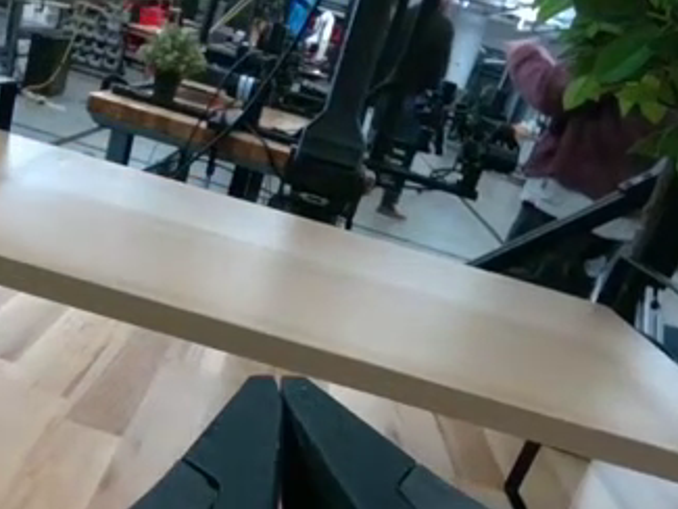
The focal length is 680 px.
### Point [624, 55] is how far from the camera? (in inches) Round it. Answer in a sentence.
The distance from the camera to point [624, 55] comes out to 20 inches.

### Point [295, 153] from point [180, 71], distance? (in inches) Round it. Tell me briefly.
The 3D distance between point [295, 153] and point [180, 71] comes to 62 inches.

### What's the straight distance from point [220, 103] over to point [186, 51]? (in inches) Round it. Answer in a sentence.
Taking depth into account, point [220, 103] and point [186, 51] are 8 inches apart.

